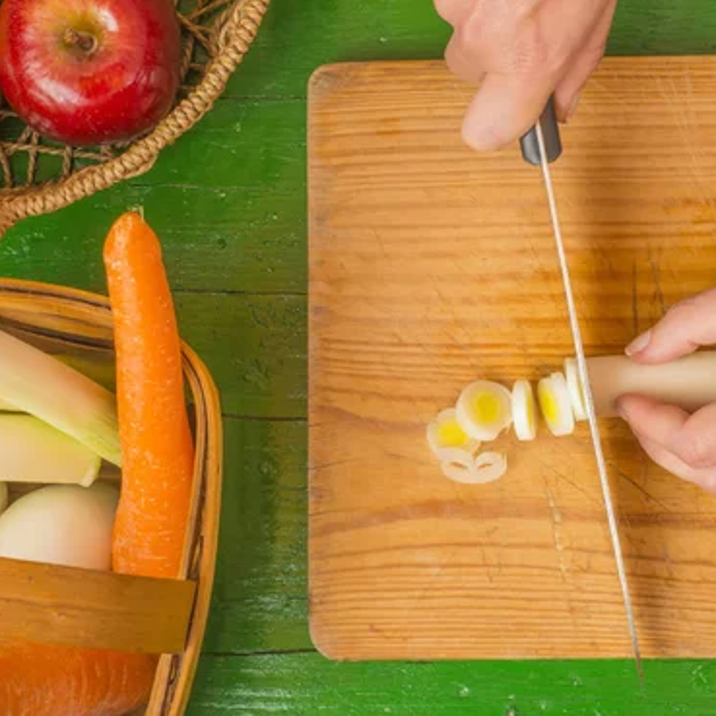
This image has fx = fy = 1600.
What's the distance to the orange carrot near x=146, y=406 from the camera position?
about 67.2 cm
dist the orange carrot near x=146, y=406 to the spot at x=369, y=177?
about 15.8 cm
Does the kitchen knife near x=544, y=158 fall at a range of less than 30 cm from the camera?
nope
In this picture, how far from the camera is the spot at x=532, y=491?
about 73.2 cm
